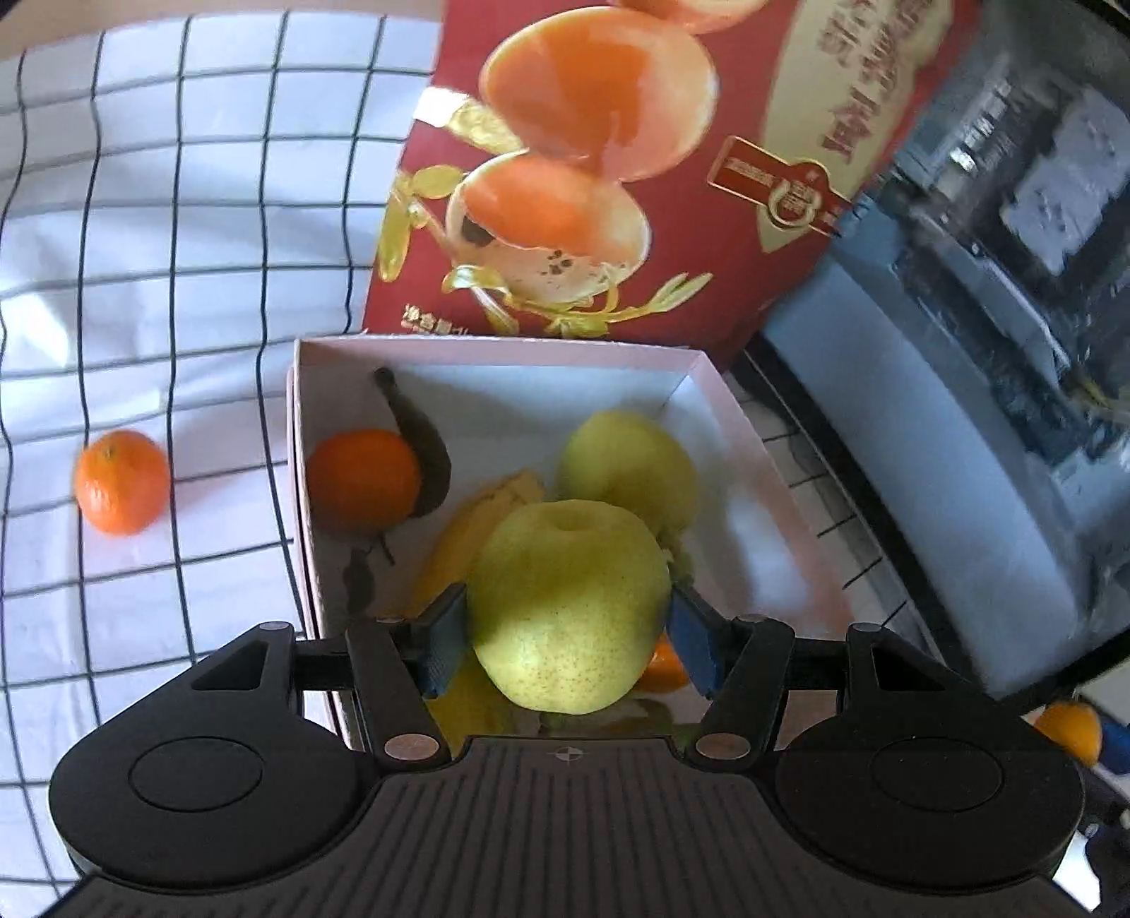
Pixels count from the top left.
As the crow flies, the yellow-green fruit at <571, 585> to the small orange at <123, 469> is 16.6 centimeters.
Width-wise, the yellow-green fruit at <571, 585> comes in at 5.0 centimeters.
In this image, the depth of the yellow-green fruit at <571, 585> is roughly 12.2 centimeters.
